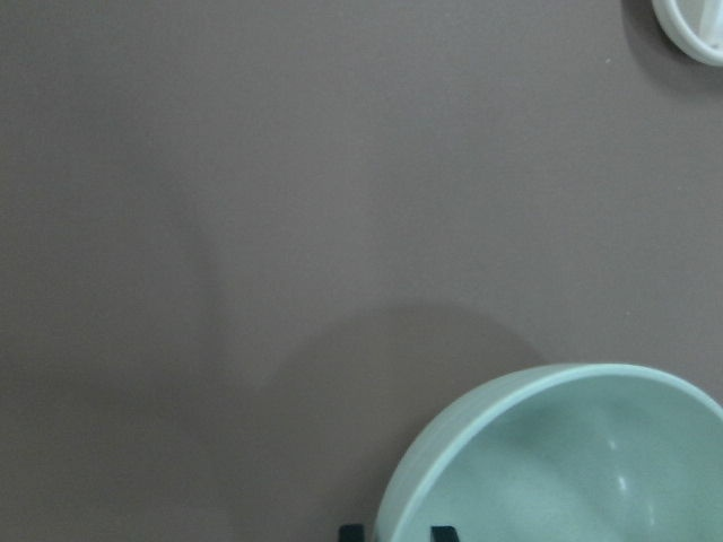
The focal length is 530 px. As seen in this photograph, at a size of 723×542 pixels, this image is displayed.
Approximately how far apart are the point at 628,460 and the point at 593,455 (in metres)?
0.013

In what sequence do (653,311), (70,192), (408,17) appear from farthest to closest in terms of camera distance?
(653,311)
(408,17)
(70,192)

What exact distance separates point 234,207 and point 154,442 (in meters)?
0.082

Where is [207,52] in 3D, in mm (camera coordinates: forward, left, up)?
(172, 51, 72)

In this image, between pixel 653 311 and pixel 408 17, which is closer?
pixel 408 17

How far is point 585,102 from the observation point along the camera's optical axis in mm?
207

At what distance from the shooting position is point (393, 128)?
18.8cm

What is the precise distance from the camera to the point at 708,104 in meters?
0.221

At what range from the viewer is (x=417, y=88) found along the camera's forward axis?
0.622 feet

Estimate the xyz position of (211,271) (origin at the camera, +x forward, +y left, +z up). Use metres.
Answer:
(0.175, 0.050, 0.001)

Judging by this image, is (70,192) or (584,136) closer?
(70,192)

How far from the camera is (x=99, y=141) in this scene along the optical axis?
16.5 centimetres

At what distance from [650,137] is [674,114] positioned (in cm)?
1.6

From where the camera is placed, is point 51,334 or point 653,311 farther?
point 653,311

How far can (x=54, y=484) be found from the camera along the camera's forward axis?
0.166m

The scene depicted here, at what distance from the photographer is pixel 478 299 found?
0.199 m

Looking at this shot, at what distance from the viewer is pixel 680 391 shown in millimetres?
192

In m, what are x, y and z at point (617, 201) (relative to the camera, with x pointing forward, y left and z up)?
(0.212, -0.103, 0.029)

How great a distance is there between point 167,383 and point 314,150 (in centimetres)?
9.2

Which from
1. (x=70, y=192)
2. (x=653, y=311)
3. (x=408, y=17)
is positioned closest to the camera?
(x=70, y=192)

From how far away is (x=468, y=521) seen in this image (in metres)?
0.192

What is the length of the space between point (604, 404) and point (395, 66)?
0.146 m

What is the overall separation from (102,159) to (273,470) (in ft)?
0.385
